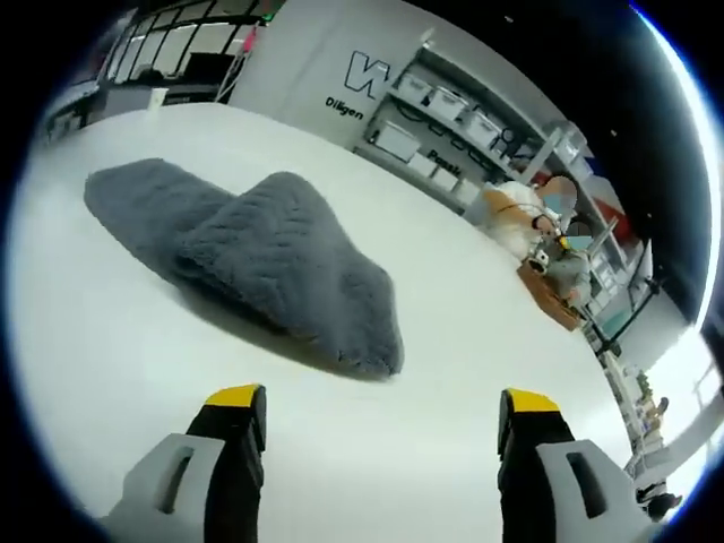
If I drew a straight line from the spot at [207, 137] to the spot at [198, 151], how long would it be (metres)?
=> roughly 0.123 metres
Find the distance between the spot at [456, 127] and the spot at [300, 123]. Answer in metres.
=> roughly 1.671 metres
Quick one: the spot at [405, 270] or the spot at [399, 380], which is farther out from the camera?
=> the spot at [405, 270]
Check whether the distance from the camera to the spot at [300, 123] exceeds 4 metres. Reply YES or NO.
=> NO
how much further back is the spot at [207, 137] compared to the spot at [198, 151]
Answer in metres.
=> roughly 0.067 metres
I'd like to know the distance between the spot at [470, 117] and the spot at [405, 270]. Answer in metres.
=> roughly 2.081 metres
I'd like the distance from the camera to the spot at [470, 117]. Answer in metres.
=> roughly 1.647 metres
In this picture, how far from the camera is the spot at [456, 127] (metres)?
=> roughly 1.638 metres
